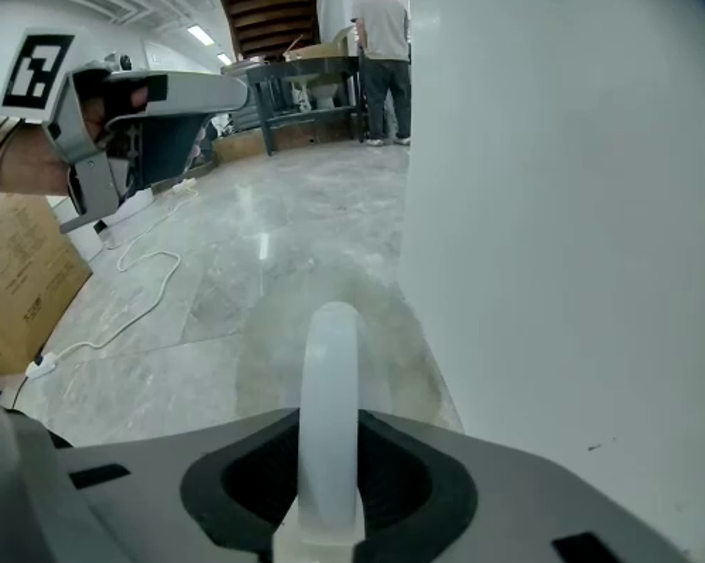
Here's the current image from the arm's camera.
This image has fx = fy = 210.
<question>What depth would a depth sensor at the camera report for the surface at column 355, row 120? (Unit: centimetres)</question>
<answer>214.9 cm</answer>
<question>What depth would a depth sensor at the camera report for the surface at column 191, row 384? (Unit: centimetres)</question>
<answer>27.4 cm</answer>
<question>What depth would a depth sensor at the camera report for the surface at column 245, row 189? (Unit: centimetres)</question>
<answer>105.9 cm</answer>
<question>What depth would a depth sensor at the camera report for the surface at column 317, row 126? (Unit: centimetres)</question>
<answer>218.8 cm</answer>
